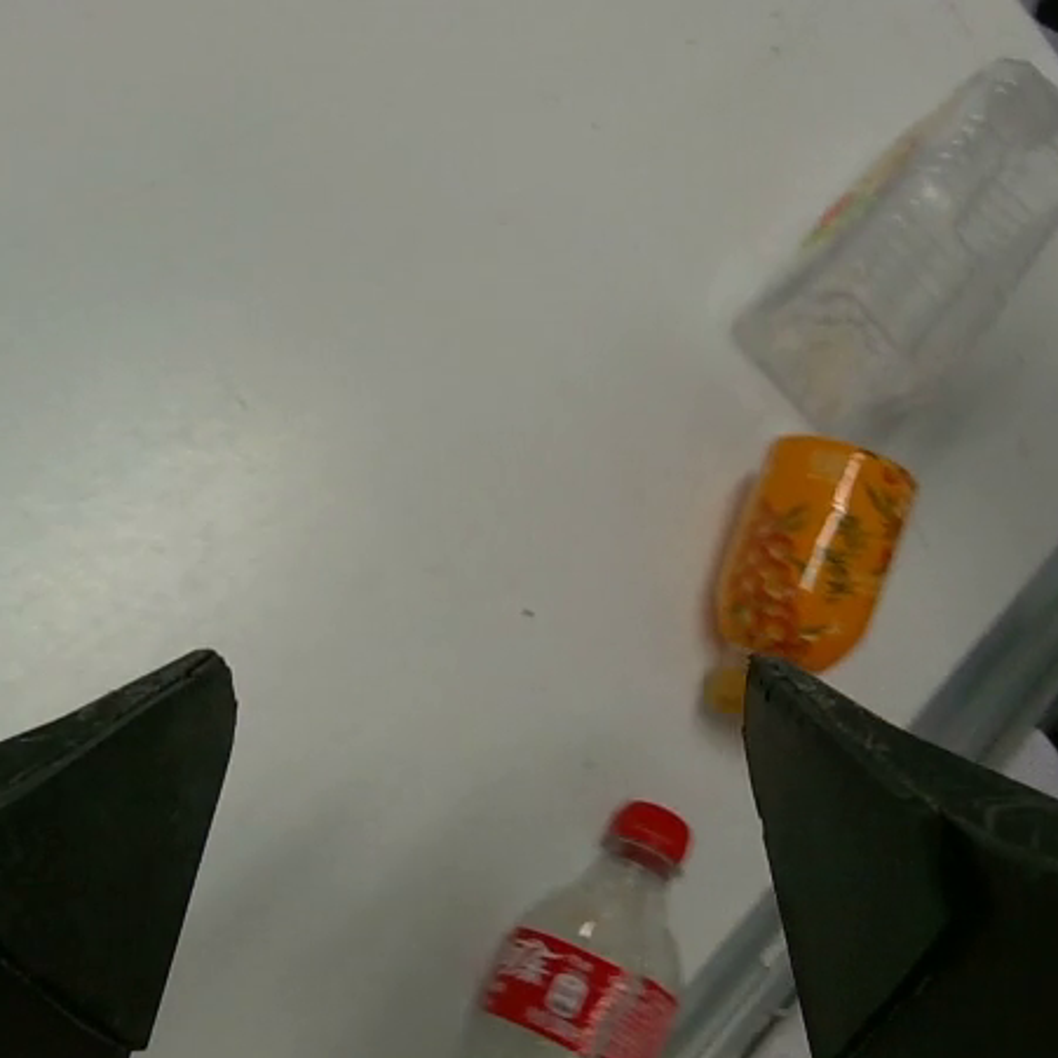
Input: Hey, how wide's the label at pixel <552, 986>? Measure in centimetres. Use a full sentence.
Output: From the image, the width of the label at pixel <552, 986> is estimated at 2.9cm.
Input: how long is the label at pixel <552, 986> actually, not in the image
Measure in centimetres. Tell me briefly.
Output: Lengthwise, the label at pixel <552, 986> comes in at around 6.2cm.
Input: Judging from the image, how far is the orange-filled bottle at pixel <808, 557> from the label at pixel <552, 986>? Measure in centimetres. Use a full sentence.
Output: The estimated distance from the label at pixel <552, 986> to the orange-filled bottle at pixel <808, 557> is 18.2cm.
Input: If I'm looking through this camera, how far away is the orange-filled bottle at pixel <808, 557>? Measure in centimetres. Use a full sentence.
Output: From where the picture was taken, the orange-filled bottle at pixel <808, 557> is about 35.4cm away.
